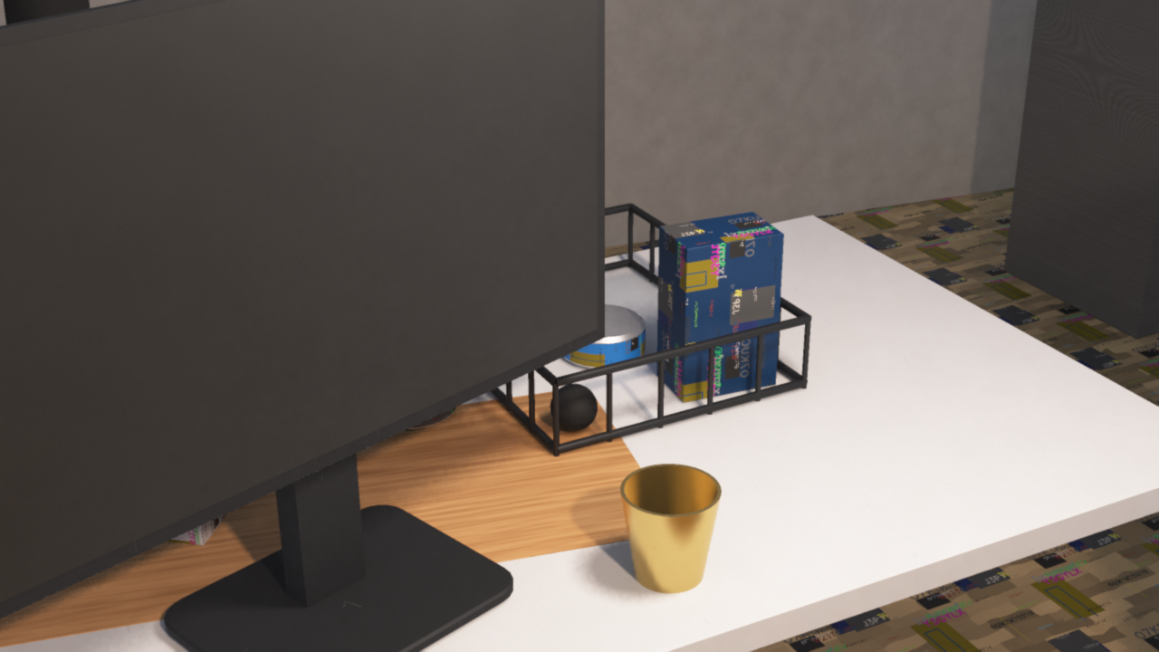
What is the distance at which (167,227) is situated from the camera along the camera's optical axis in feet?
3.032

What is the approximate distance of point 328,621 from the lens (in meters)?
1.106

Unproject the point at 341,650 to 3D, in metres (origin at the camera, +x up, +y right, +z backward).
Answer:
(-0.228, -0.167, -1.075)

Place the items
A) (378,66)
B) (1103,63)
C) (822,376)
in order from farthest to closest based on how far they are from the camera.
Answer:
(1103,63), (822,376), (378,66)

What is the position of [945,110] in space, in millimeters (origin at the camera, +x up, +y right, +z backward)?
(592, 1004, -4192)

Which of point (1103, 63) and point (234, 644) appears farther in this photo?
point (1103, 63)

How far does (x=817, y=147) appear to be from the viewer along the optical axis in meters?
4.099

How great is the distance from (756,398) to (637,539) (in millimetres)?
321

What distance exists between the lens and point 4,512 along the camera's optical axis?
2.955ft

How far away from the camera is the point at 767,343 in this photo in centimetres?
143.1

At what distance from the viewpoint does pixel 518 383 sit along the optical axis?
1.463 metres

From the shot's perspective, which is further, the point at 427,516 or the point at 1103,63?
the point at 1103,63

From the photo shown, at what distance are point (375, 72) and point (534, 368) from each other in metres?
0.304

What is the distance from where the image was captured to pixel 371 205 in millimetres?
1037

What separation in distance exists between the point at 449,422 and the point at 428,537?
0.204 meters

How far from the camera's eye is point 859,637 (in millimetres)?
2496

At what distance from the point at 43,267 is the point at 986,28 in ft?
11.915
